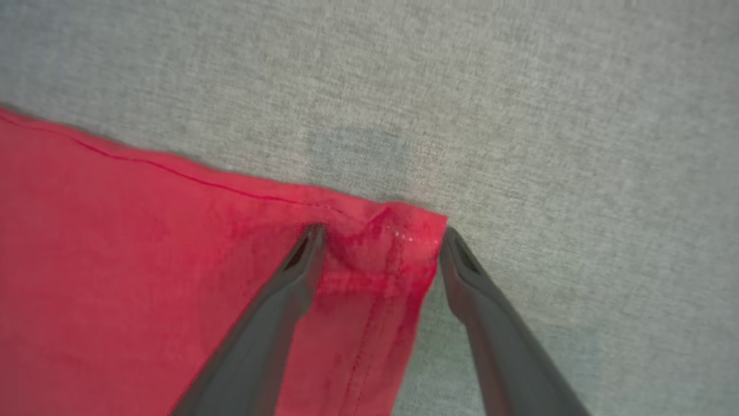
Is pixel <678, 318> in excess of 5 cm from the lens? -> yes
